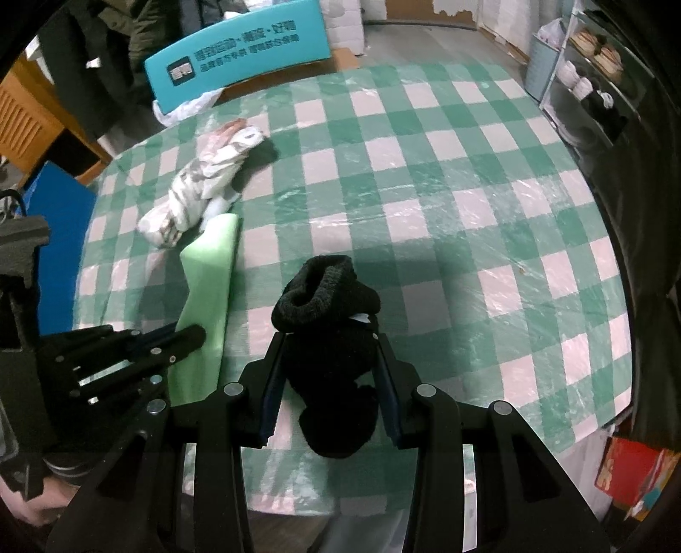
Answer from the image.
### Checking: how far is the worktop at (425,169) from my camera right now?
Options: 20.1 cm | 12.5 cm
20.1 cm

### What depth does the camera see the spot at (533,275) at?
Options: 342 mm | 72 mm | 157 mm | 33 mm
157 mm

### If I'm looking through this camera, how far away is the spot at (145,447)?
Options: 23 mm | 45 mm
45 mm

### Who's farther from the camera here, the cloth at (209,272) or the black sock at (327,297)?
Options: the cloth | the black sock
the cloth

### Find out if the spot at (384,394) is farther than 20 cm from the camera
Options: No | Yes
No

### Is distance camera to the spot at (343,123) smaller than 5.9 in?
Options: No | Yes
No

